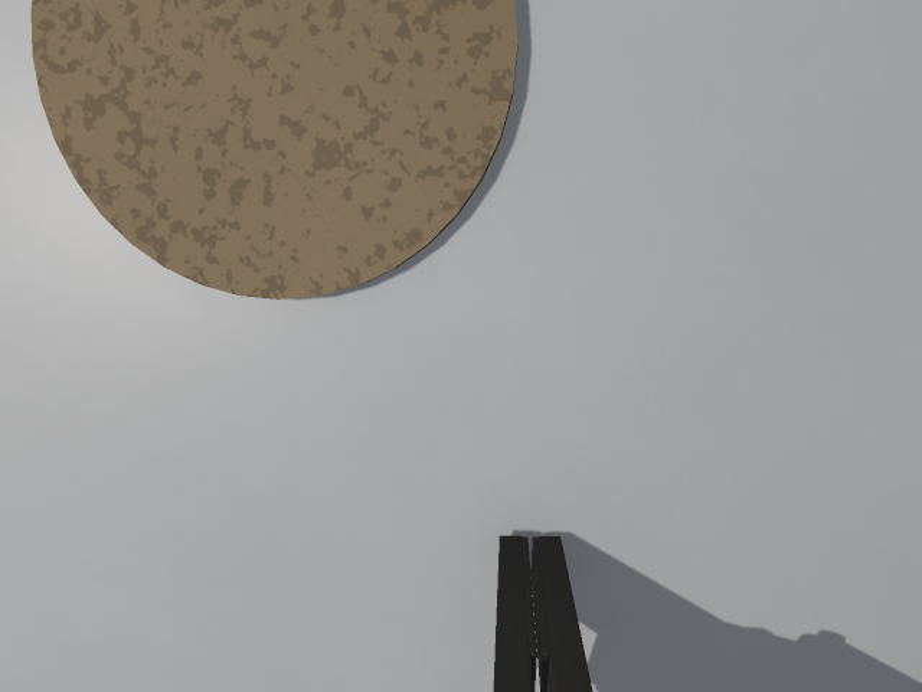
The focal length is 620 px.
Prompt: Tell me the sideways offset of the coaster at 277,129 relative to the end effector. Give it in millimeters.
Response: Left: 54mm

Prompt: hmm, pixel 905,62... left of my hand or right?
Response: Right

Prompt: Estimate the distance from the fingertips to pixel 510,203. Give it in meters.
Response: 0.078m

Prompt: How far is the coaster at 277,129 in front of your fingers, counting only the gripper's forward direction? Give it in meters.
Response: 0.028m

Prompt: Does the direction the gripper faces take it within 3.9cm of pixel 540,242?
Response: No

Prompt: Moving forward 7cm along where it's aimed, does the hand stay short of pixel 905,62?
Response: No

